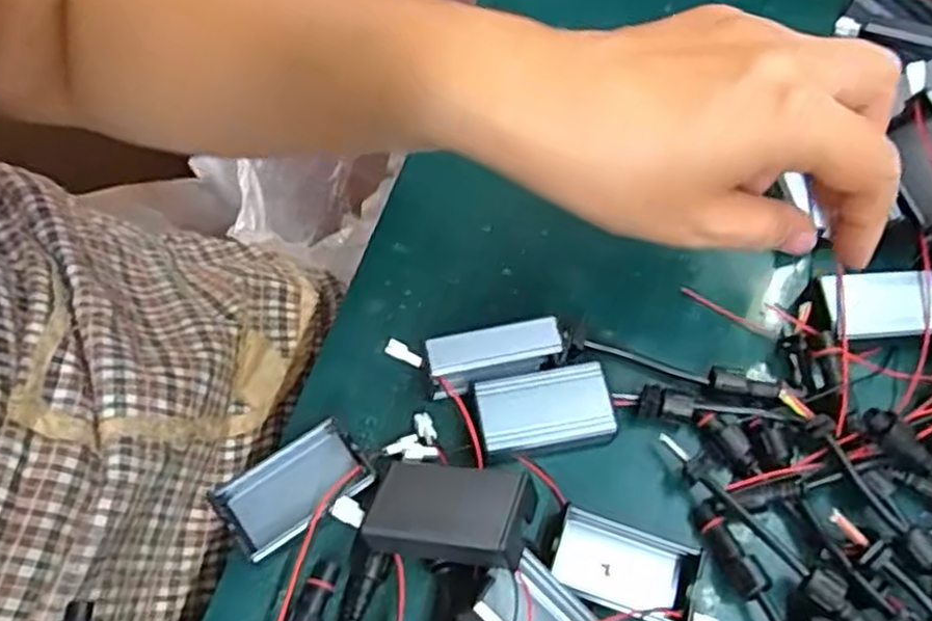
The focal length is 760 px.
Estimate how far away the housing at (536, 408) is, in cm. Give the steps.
Opposite edges: (478, 425), (613, 400)
Actual size ≈ 5.1 cm
Size in the image = sqrt((613 - 478)^2 + (425 - 400)^2) = 137 px
Depth = focal length * actual size / size in the image = 760 * 5.1 / 137 = 28.3 cm
